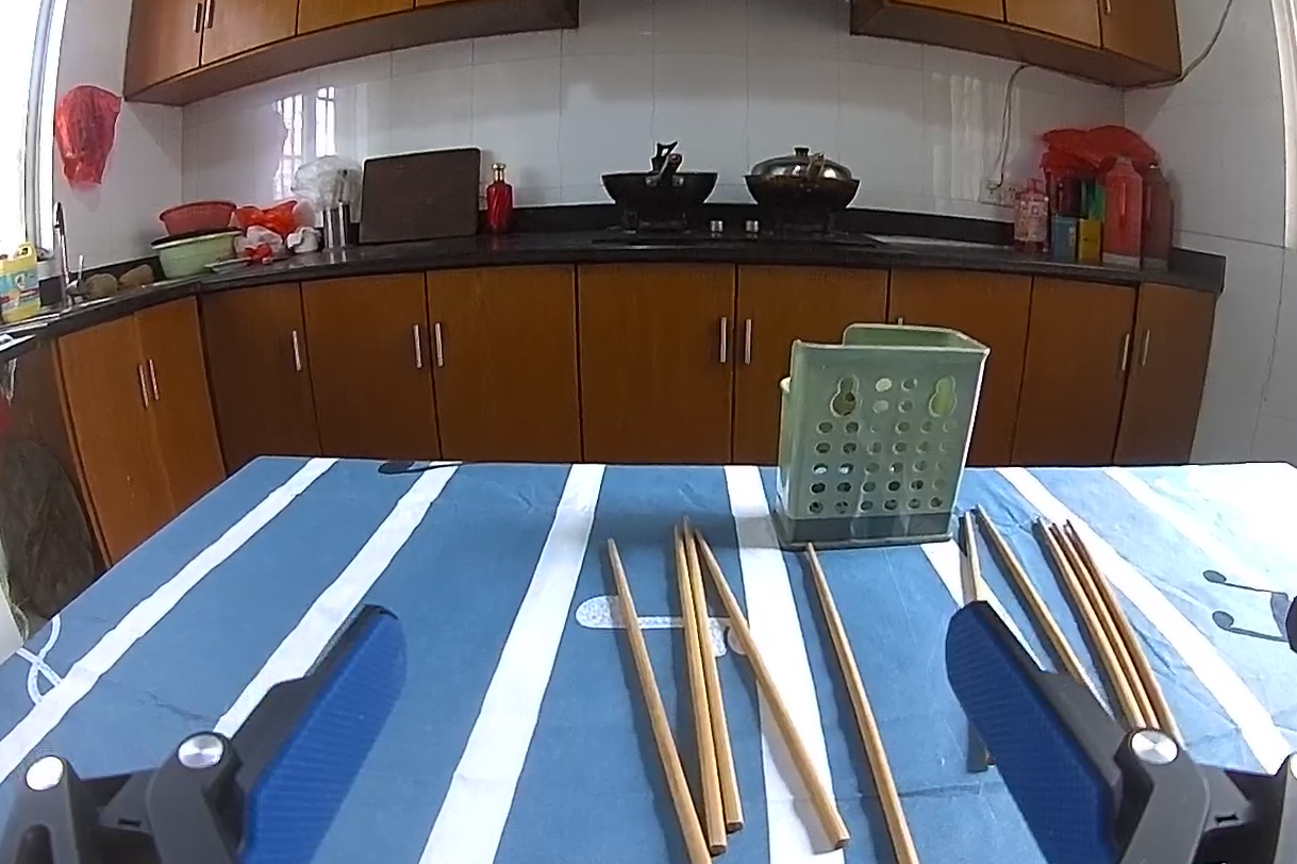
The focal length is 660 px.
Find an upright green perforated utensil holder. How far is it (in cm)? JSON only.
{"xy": [879, 439], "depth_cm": 40.9}
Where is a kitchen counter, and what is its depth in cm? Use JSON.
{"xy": [682, 248], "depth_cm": 146.4}
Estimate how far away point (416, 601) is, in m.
0.360
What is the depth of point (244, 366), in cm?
154.0
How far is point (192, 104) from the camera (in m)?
1.773
